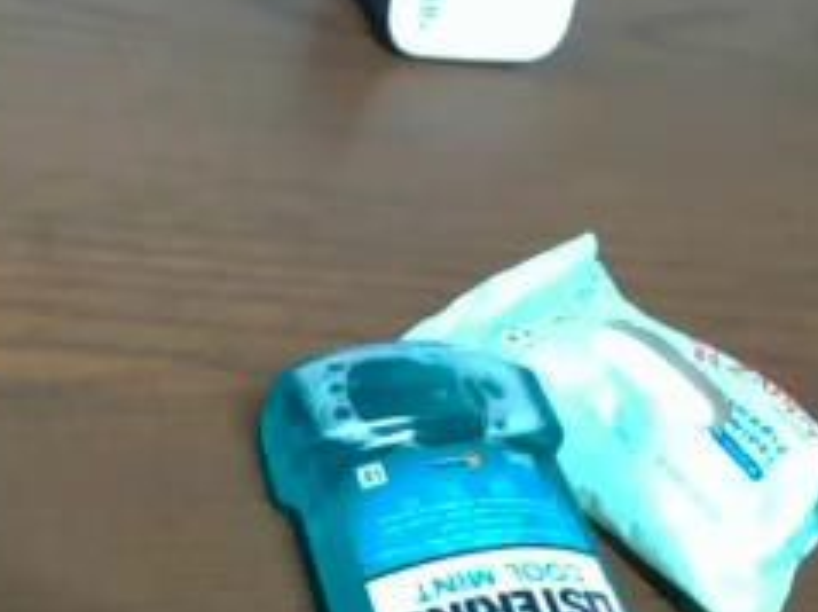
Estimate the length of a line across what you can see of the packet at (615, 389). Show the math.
True span ≈ 12.2 cm
Endpoints: (492, 280), (803, 556)
Span in pixels = sqrt((803 - 492)^2 + (556 - 280)^2) = 416 px
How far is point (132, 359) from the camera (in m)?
0.32
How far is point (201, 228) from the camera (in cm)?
37.1
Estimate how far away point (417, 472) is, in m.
0.26
